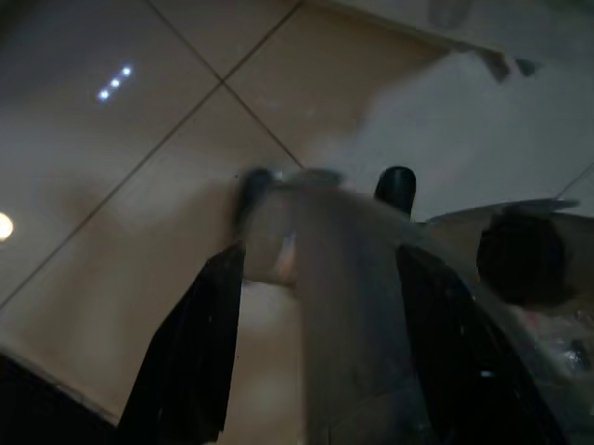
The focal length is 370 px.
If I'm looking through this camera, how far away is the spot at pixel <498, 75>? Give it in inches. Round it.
24 in

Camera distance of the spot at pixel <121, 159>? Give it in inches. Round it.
21 in

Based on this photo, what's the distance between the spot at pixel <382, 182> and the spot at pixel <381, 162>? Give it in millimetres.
33 mm

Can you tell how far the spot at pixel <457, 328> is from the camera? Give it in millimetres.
79 mm

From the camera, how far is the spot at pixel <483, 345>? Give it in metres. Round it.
0.07 m

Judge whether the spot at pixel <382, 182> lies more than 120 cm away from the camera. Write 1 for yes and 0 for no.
0

